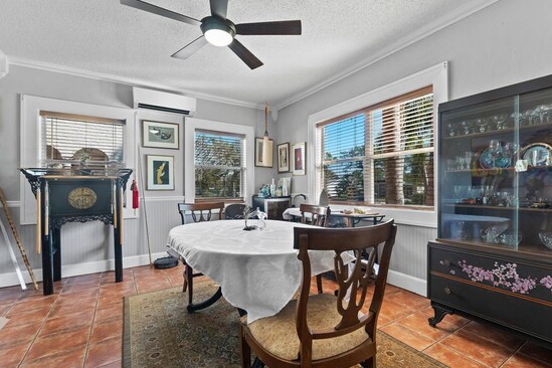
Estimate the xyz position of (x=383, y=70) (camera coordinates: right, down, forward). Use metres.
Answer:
(1.26, -1.31, 3.12)

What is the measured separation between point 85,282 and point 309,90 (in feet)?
13.0

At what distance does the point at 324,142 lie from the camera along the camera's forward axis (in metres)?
4.13

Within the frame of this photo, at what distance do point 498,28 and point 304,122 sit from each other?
2667mm

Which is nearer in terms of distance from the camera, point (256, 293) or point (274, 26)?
point (256, 293)

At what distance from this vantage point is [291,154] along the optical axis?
185 inches

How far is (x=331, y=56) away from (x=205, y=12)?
4.85 feet

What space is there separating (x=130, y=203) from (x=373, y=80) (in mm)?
3673

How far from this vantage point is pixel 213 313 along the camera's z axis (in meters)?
2.41

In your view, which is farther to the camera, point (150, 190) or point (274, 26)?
point (150, 190)

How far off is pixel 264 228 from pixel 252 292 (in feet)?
2.89

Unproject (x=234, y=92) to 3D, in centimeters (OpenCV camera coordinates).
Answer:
(-64, -146, 442)

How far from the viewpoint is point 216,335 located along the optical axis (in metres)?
2.03

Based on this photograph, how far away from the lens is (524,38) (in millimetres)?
2004

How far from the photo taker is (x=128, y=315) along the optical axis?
7.94 feet

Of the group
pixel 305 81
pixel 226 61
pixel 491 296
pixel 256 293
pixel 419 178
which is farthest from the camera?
pixel 305 81

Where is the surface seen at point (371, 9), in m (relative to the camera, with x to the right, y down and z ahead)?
(0.84, -1.51, 2.36)

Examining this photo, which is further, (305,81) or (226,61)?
(305,81)

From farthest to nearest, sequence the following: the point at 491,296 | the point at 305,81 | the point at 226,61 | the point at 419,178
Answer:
the point at 305,81
the point at 226,61
the point at 419,178
the point at 491,296

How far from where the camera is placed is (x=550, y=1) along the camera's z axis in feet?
6.16

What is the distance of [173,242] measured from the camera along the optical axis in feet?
6.11

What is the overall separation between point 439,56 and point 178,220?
13.1 feet

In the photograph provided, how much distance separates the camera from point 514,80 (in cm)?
204
